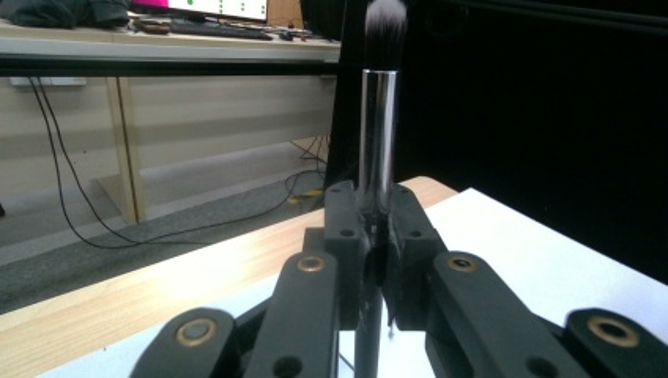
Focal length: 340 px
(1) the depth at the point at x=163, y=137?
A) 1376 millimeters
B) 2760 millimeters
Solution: A
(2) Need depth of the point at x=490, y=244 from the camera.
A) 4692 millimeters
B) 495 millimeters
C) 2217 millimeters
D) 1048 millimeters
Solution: B
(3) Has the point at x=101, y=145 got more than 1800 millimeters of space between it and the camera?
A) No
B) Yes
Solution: A
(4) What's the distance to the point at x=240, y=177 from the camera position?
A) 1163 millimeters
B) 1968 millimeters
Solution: B
